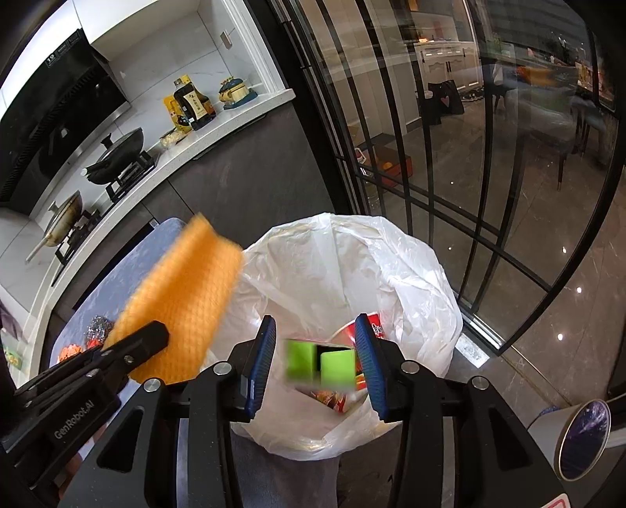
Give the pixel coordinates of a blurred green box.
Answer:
[325,363]

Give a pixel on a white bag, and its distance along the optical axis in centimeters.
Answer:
(411, 269), 20.5 centimeters

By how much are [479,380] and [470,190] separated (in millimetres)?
532

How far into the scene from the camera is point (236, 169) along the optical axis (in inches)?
30.28

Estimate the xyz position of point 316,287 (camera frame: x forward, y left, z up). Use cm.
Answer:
(35.3, -0.3, -3.5)

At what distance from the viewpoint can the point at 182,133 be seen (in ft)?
2.773

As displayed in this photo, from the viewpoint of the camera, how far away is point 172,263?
15.4cm

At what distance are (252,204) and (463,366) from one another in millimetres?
999

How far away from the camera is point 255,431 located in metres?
0.160

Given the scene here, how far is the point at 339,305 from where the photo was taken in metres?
0.379

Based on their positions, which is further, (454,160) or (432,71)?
(454,160)

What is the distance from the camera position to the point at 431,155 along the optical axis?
1.629 feet

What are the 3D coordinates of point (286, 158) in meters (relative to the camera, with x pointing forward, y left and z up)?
(0.847, 0.105, 0.391)

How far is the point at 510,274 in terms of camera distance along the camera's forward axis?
0.468 meters

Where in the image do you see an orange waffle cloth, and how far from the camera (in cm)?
[187, 293], 15.5 cm

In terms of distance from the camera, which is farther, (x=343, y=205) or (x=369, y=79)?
(x=343, y=205)

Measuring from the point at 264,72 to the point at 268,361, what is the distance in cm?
96.1

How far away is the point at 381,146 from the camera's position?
0.631 m

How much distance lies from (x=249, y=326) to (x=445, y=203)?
561 mm

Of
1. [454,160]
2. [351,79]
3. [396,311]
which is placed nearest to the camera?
[396,311]

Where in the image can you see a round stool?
(585, 437)
